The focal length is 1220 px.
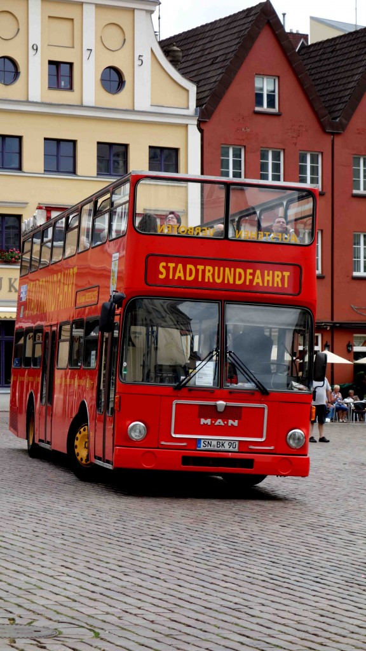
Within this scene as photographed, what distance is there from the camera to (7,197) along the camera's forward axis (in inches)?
1636

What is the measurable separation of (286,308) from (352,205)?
33483mm

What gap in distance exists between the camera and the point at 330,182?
47562 millimetres

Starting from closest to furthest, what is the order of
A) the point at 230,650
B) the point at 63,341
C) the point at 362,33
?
the point at 230,650
the point at 63,341
the point at 362,33

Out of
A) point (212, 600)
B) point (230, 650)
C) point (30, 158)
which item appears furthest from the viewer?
point (30, 158)

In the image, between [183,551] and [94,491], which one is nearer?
[183,551]

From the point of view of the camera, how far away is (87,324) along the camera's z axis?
17.3 metres

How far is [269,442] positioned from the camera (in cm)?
1497

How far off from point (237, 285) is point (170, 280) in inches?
33.9

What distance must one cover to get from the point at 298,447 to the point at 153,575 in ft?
19.7

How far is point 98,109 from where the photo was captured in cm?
4275

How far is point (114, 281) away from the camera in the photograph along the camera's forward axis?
50.9 feet

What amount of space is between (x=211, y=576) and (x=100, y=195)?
852cm

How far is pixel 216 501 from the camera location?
14.9 metres

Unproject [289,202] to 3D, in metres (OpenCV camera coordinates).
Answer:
(1.36, -1.57, 15.58)

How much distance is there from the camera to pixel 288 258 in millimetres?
15477

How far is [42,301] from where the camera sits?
2128cm

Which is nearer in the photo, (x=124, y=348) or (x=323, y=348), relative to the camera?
(x=124, y=348)

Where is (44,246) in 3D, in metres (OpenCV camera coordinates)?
(-2.43, -1.39, 21.38)

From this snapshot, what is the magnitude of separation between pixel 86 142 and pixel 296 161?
887cm

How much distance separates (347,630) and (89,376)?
9.63 metres

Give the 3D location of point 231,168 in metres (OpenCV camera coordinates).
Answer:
(1.83, -5.90, 45.84)

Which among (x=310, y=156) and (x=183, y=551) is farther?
(x=310, y=156)
